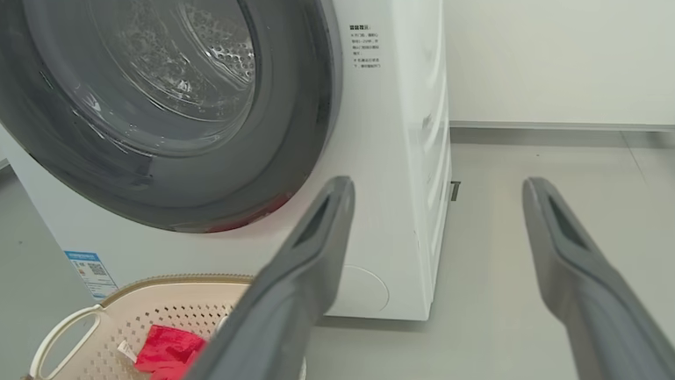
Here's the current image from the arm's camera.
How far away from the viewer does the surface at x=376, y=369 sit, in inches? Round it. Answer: 25 inches.
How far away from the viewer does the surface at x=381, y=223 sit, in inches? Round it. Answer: 23 inches.
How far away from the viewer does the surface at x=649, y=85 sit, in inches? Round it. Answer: 35 inches.
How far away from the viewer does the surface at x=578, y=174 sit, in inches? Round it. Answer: 37 inches.
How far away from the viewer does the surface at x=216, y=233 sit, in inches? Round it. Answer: 25 inches.
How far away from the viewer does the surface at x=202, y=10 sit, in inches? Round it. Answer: 20 inches.
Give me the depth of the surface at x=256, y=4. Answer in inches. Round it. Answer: 17 inches.
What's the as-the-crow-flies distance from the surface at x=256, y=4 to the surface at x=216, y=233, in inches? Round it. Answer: 12 inches.
